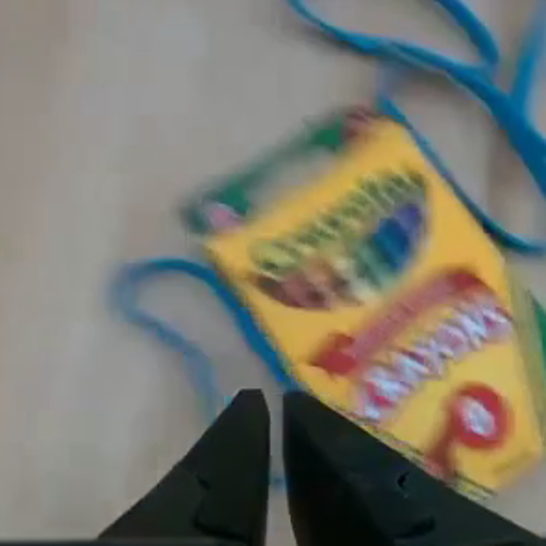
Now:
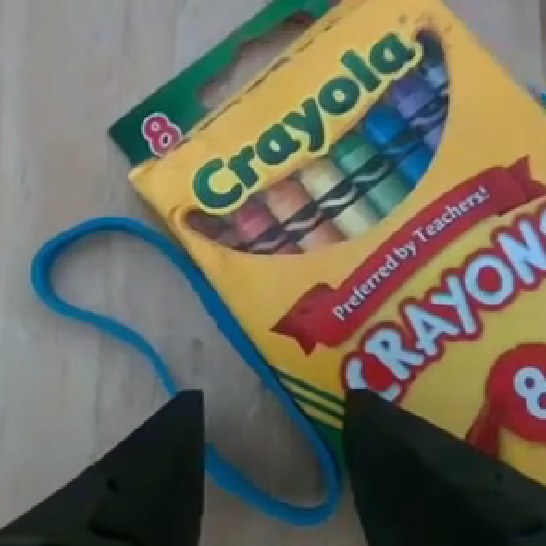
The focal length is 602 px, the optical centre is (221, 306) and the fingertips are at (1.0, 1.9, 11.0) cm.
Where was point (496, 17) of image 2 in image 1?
[456, 155]
